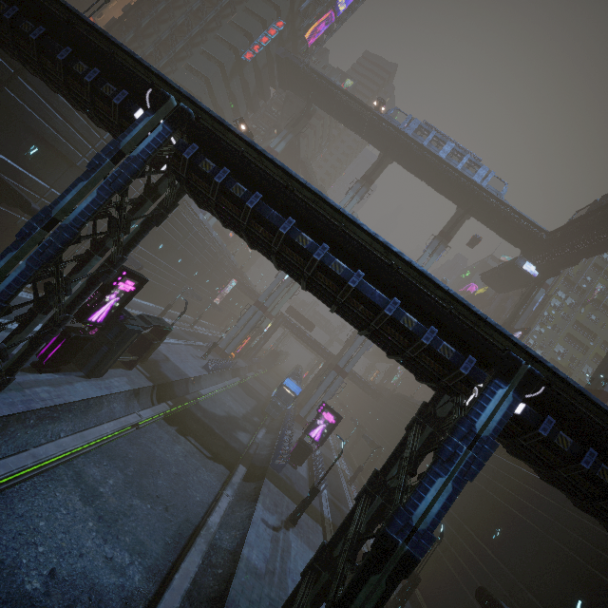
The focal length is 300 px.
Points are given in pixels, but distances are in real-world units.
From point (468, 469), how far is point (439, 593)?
2144 centimetres

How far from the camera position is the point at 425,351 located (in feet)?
29.8

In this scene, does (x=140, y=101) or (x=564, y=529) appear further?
(x=564, y=529)

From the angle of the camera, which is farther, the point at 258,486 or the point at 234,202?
the point at 258,486

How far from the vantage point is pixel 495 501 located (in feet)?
74.0

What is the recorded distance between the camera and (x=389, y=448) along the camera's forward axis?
4306cm

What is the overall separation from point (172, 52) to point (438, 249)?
1793 inches

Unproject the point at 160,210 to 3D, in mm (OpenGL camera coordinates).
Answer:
(-5770, 3751, -12188)

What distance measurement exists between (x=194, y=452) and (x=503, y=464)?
23663 mm

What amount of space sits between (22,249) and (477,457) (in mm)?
14681

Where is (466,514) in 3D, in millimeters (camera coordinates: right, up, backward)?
(12988, -16775, -24234)

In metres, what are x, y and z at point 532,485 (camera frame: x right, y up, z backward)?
(15.69, -12.49, -20.88)

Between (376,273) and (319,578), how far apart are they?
10.2 m

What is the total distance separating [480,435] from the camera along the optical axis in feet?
27.7

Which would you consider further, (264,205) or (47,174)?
(47,174)

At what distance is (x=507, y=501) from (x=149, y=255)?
40811 millimetres

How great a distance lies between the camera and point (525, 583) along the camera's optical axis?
1739 centimetres

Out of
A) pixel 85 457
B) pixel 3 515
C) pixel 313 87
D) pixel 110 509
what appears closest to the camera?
pixel 3 515

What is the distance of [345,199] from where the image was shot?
162 ft

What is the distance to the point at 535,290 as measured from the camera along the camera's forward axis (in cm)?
4603

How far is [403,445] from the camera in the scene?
1083cm

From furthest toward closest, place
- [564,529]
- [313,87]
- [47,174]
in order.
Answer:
[313,87] → [47,174] → [564,529]

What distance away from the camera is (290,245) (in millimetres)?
9609
